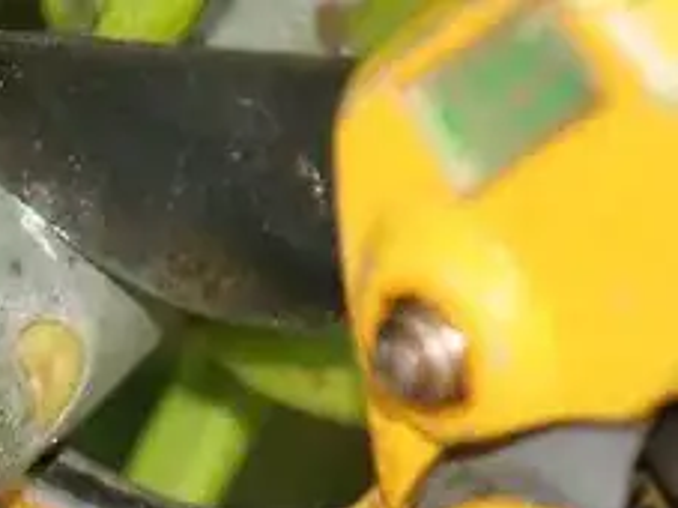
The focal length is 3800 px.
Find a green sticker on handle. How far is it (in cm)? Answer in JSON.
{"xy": [503, 97], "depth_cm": 29.2}
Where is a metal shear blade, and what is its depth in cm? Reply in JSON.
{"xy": [162, 162], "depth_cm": 32.0}
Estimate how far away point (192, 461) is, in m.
0.410
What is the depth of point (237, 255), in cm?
32.1
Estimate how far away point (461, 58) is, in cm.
29.3
